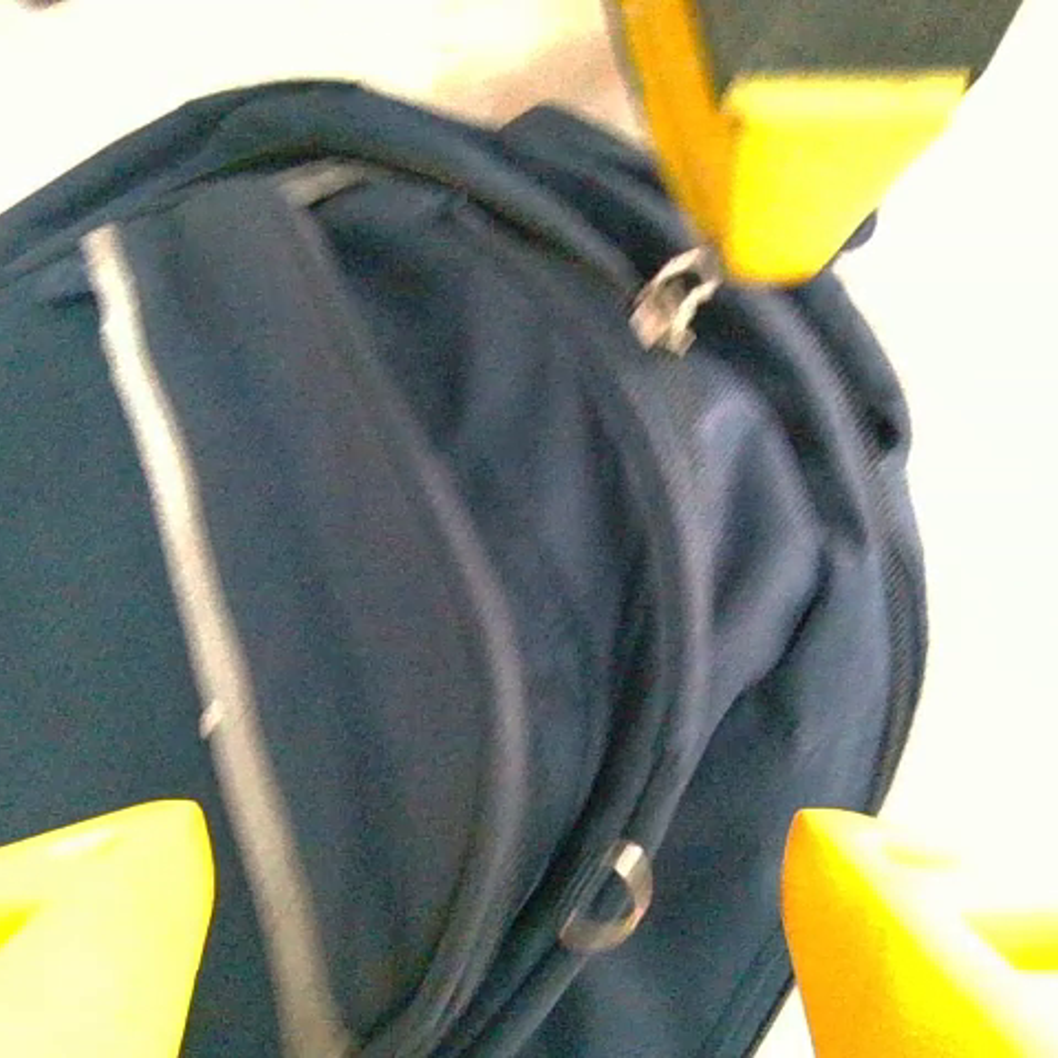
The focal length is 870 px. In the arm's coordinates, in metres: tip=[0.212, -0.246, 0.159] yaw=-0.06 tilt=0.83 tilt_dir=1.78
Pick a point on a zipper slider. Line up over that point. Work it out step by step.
Zipper slider: at (671, 298)
Going straight down, the gripper lands at: (565, 849)
Offset right in the picture ≈ 0.020 m
Offset up in the picture ≈ 0.093 m
Picture right, in the arm's axes = (cos(yaw), sin(yaw)) = (cos(-0.06), sin(-0.06)) = (0.998, -0.060)
Picture up, in the arm's axes = (-sin(yaw), cos(yaw)) = (0.060, 0.998)
Move = offset right × picture right + offset up × picture up = 0.020 × (0.998, -0.060) + 0.093 × (0.060, 0.998) = (0.026, 0.092) m
Goal = tip + move = (0.212, -0.246) + (0.026, 0.092) = (0.238, -0.154) m
Distance to move = √(0.026² + 0.092²) = 0.096 m
Lined up to begin with (within 0.02 m)? 0.096 ≥ 0.02, so no
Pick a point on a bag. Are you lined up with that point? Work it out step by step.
Bag: at (294, 479)
Going straight down, the gripper lands at: (565, 849)
Offset right in the picture ≈ -0.049 m
Offset up in the picture ≈ 0.064 m
Picture right, in the arm's axes = (cos(yaw), sin(yaw)) = (cos(-0.06), sin(-0.06)) = (0.998, -0.060)
Picture up, in the arm's axes = (-sin(yaw), cos(yaw)) = (0.060, 0.998)
Move = offset right × picture right + offset up × picture up = -0.049 × (0.998, -0.060) + 0.064 × (0.060, 0.998) = (-0.045, 0.067) m
Goal = tip + move = (0.212, -0.246) + (-0.045, 0.067) = (0.167, -0.179) m
Distance to move = √((-0.045)² + 0.067²) = 0.081 m
Lined up (within 0.02 m)? 0.081 ≥ 0.02, so no
